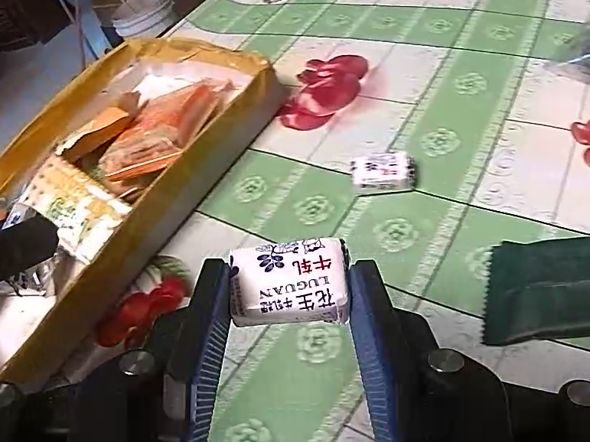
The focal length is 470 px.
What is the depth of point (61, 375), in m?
0.232
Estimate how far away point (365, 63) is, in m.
0.354
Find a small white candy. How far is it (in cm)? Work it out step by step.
Position in the image: (280, 282)
Edge pixels: (287, 243), (290, 322)
Size in the image = √((290 − 287)² + (322 − 243)²) = 79 px
Actual size ≈ 2.1 cm
Depth = focal length × actual size ÷ size in the image = 470 × 2.1 ÷ 79 = 12.5 cm
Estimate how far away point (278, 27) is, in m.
0.446
